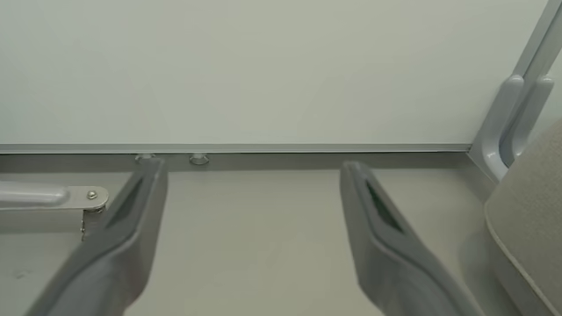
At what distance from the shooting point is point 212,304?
0.601 m

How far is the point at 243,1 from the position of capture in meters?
0.608

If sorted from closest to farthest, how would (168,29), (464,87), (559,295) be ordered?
1. (559,295)
2. (168,29)
3. (464,87)

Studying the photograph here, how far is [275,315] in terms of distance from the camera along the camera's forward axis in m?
0.604

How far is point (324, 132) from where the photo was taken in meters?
0.797

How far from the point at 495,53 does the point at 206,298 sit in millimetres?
637

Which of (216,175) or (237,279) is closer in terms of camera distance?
(237,279)

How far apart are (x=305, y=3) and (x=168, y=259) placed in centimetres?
44.0

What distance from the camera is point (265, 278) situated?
65.0cm

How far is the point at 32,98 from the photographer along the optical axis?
62.3cm

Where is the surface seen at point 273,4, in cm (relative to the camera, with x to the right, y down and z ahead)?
(-1.0, -22.7, 62.2)

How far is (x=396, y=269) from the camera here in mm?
78

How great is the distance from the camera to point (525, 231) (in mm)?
585

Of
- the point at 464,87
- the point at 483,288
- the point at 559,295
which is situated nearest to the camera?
the point at 559,295

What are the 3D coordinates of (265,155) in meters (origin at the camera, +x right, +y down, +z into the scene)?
(-0.030, -0.007, 0.886)

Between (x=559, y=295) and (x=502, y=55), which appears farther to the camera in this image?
(x=502, y=55)

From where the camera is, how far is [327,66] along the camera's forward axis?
708 mm

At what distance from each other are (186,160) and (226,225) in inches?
7.27

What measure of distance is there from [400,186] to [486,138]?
0.625 ft

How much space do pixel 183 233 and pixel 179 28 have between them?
1.062 ft

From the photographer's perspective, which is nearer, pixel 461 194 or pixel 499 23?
pixel 499 23

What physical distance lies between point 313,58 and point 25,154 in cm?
51.2

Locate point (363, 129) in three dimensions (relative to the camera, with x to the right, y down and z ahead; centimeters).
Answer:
(15.6, -5.5, 81.2)
